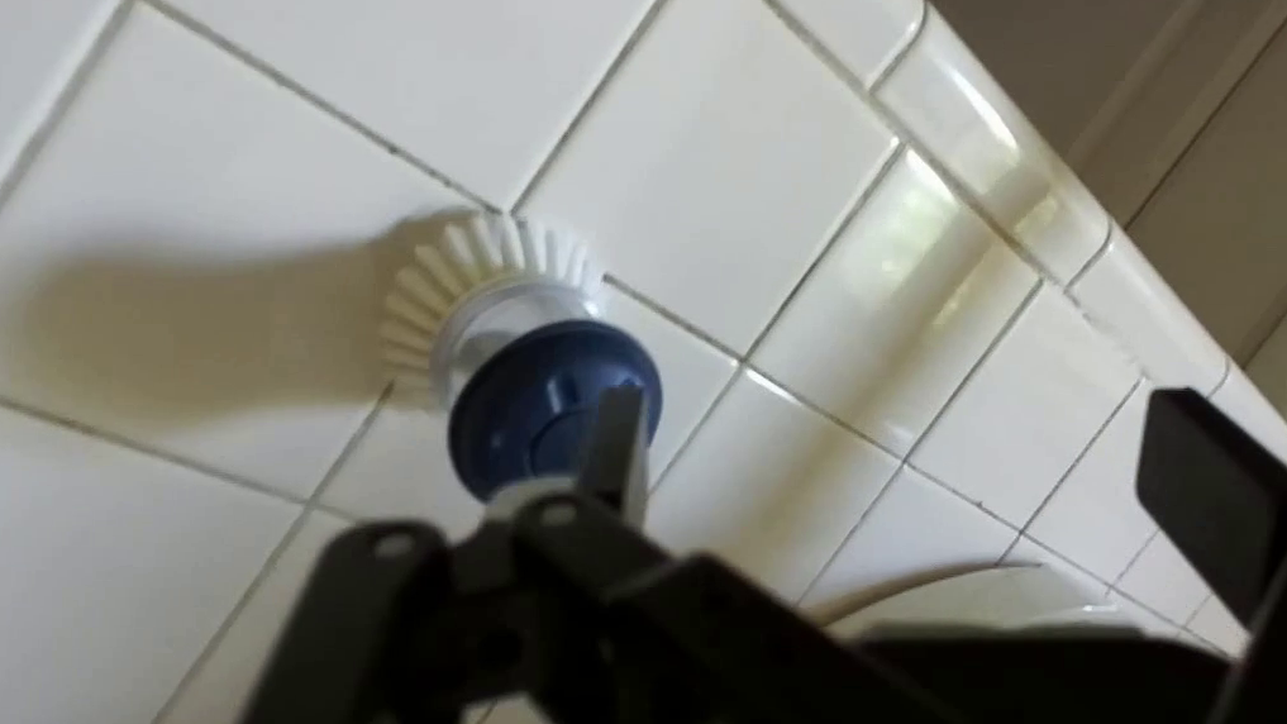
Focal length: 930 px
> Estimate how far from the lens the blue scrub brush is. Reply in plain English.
24.7 cm from the camera.
